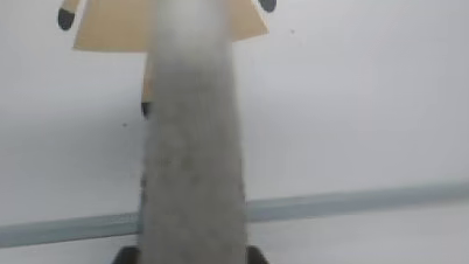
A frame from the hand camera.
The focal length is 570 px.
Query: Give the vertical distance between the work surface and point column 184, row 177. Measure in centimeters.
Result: Roughly 9.6cm
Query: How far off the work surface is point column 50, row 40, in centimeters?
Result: Roughly 0.0cm
